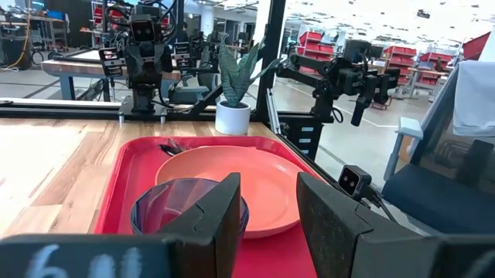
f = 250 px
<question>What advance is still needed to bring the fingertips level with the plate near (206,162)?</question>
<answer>34.7 cm</answer>
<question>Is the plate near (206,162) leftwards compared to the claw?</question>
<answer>yes</answer>
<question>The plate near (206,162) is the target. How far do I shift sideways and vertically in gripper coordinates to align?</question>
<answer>9.4 cm to the left and 15.0 cm down</answer>
